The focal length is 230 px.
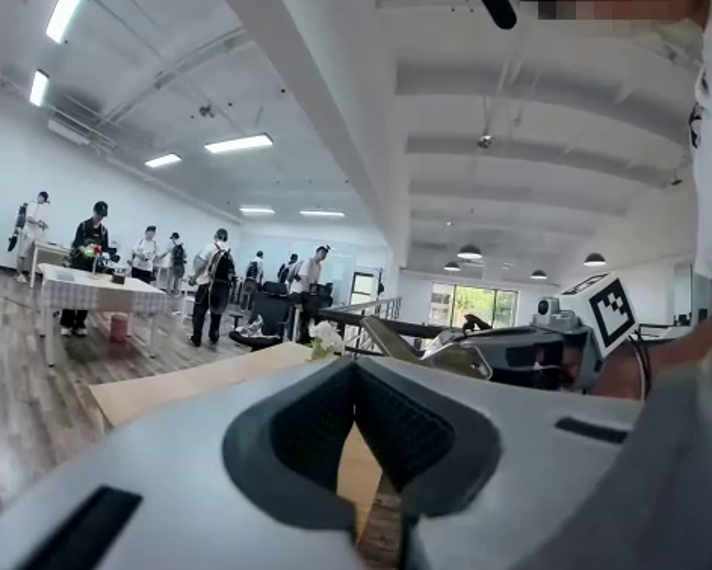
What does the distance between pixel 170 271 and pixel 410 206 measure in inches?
253.73

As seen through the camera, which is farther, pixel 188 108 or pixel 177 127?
pixel 177 127

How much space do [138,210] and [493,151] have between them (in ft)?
24.22

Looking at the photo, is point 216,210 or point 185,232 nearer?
point 185,232

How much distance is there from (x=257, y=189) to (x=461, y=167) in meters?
5.43

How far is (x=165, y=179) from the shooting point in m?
4.09

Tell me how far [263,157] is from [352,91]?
12.824 feet

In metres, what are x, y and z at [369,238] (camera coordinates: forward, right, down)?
(5.584, 0.344, -1.160)

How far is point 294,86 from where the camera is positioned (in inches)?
33.70

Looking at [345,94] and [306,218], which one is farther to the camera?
[306,218]

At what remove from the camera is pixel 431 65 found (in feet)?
5.93

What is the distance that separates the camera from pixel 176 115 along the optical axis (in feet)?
8.69

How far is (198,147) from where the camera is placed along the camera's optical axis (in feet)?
12.23

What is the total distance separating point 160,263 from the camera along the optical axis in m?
4.67

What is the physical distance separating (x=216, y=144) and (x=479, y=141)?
3340 millimetres

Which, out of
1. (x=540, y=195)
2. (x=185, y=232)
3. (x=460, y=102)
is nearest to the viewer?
(x=460, y=102)

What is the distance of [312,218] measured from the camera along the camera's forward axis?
227.04 inches

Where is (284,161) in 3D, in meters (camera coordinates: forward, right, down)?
(4.258, -1.518, -2.609)

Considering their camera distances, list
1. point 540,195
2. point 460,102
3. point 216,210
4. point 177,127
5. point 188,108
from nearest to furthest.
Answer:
point 460,102 → point 188,108 → point 177,127 → point 540,195 → point 216,210

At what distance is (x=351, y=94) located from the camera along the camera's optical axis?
1.12 m

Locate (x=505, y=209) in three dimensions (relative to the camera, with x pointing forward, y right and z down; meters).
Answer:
(4.725, 3.601, -1.691)

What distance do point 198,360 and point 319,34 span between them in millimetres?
3068

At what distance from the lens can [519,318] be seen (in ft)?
17.14
